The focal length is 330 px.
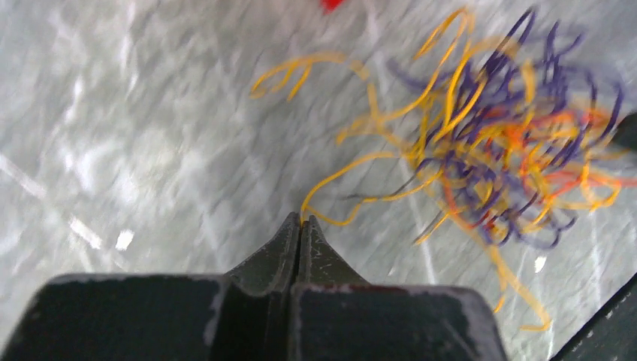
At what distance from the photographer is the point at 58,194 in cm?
13.4

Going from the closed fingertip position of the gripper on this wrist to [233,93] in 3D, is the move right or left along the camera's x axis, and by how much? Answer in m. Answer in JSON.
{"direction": "left", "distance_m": 0.032}

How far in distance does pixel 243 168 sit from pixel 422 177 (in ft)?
0.31

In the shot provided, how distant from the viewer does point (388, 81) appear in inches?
6.39

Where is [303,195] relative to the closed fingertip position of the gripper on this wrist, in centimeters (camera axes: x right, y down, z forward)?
(-0.1, -1.1, 1.2)

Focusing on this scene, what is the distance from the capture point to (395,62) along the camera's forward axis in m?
0.16

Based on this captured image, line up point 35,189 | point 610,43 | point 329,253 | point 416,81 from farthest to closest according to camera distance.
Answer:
point 610,43 > point 416,81 > point 35,189 > point 329,253

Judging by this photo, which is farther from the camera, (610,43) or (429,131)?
(610,43)

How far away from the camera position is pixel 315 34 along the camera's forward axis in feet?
0.49

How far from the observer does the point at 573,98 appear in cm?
19.4

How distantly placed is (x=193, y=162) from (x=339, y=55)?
0.08m

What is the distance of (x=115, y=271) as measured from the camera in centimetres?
14.5

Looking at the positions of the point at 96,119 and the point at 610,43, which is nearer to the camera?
the point at 96,119

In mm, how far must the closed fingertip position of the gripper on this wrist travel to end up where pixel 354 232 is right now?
36

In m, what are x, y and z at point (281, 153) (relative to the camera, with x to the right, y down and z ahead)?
(-0.017, -0.014, 0.155)

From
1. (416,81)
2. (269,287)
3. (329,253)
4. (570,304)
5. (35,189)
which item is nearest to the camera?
(269,287)

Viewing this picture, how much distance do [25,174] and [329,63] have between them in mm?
137

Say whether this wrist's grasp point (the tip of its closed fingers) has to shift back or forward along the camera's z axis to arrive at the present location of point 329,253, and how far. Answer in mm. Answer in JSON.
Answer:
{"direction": "back", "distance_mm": 52}

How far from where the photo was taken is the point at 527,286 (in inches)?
8.38

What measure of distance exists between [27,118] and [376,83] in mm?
150

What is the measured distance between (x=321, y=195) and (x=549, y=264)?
6.61 inches

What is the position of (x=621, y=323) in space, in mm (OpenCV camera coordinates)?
(229, 106, 243)

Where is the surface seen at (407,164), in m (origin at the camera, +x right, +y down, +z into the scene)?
(0.048, -0.010, 0.173)

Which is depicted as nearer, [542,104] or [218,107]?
[218,107]

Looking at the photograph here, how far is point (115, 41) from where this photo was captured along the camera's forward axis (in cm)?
12.9

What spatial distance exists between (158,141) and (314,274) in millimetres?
100

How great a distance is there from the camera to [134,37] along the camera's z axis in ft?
0.43
